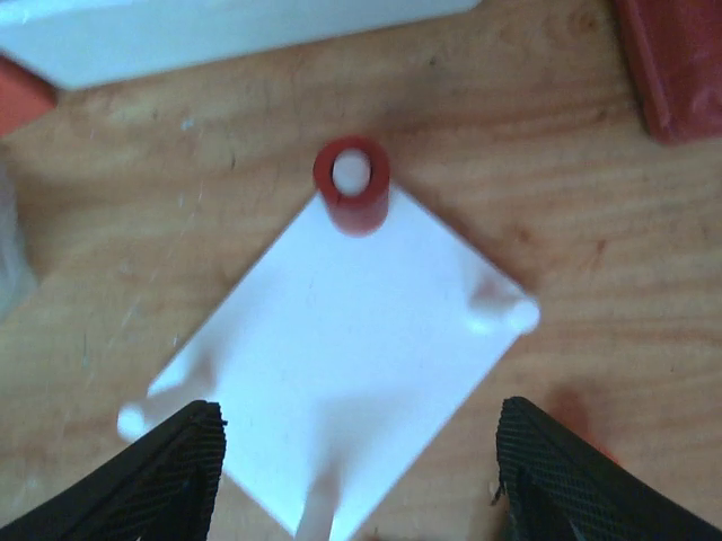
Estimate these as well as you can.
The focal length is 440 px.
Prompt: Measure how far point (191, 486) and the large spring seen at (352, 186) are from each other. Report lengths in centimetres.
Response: 11.1 cm

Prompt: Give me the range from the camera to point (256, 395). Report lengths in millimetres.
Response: 212 mm

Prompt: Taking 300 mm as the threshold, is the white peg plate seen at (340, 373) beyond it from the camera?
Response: No

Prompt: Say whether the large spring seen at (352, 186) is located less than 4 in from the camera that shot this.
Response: No

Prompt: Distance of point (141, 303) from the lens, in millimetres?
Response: 234 mm

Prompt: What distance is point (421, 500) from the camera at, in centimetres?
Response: 21.9 cm

